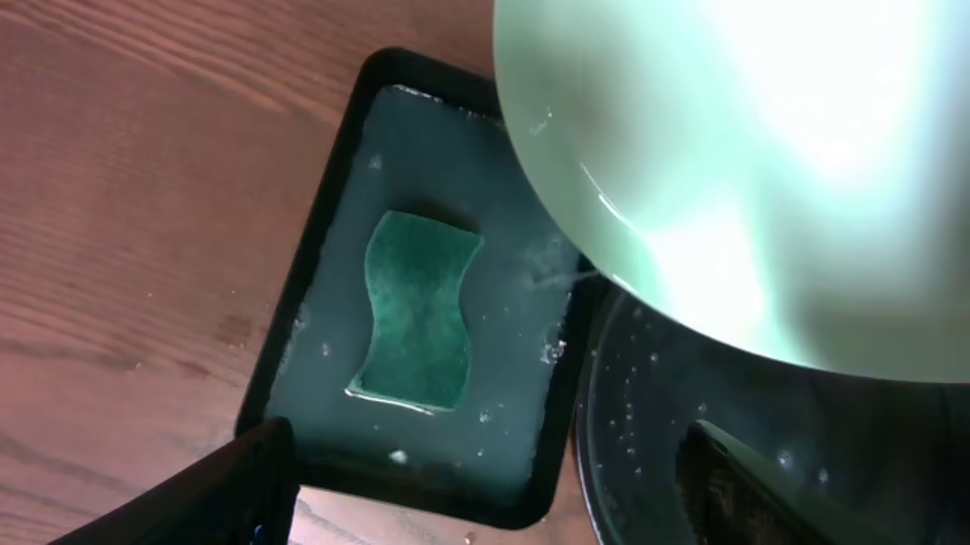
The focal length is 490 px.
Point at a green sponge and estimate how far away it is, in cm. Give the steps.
Pixel: (417, 309)
Edges: (404, 406), (429, 218)
Size in pixels = √((429 - 404)² + (406 - 218)²) = 190 px
Real size ≈ 11.5 cm
Distance = focal length · real size / size in pixels = 490 · 11.5 / 190 = 29.7 cm
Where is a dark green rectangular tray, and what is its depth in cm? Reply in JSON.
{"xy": [328, 259], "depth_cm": 31.9}
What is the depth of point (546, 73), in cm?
15.2
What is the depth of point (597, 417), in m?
0.338
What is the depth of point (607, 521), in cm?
33.1
